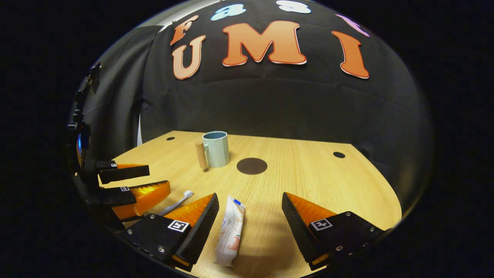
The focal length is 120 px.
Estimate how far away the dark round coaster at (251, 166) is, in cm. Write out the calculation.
True size ≈ 9.0 cm
Edge pixels: (236, 166), (267, 166)
Size in pixels = 267 − 236 = 31 px
Depth = focal length × true size ÷ size in pixels = 120 × 9.0 ÷ 31 = 34.8 cm
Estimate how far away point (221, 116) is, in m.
0.59
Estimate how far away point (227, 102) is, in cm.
54.2
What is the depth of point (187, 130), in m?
0.73
